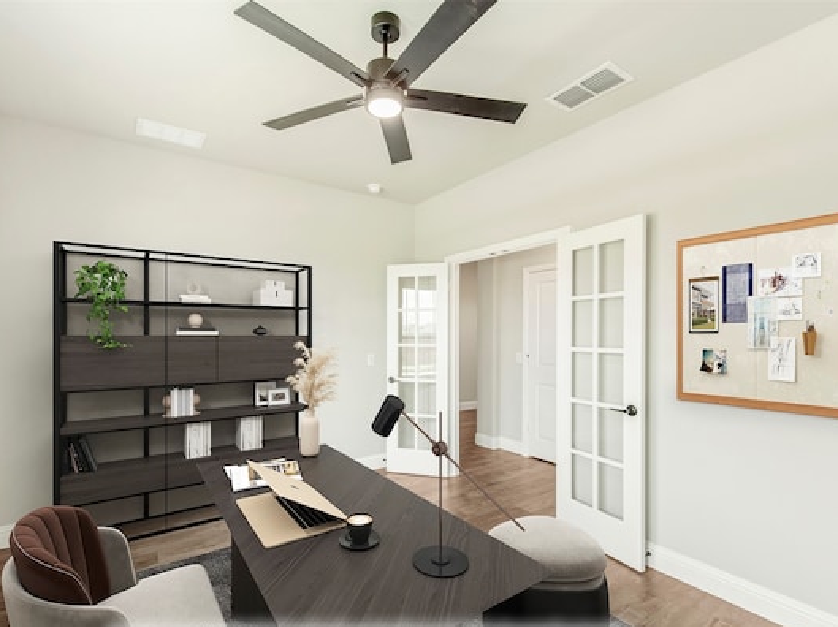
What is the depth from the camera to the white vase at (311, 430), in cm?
227.1
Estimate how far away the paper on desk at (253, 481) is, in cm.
193.1
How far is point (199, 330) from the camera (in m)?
3.33
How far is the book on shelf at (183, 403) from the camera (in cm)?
322.3
